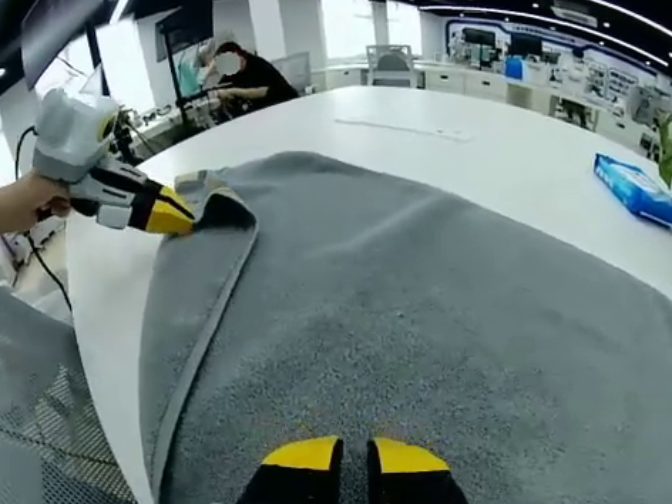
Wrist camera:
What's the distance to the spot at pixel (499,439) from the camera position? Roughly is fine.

11 centimeters.

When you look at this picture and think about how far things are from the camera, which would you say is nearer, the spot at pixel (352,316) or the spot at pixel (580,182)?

The spot at pixel (352,316).

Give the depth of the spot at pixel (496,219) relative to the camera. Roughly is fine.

25 centimeters.

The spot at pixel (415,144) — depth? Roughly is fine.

44 centimeters.

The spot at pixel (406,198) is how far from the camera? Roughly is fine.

29 centimeters.

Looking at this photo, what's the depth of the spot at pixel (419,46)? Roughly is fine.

445 centimeters.

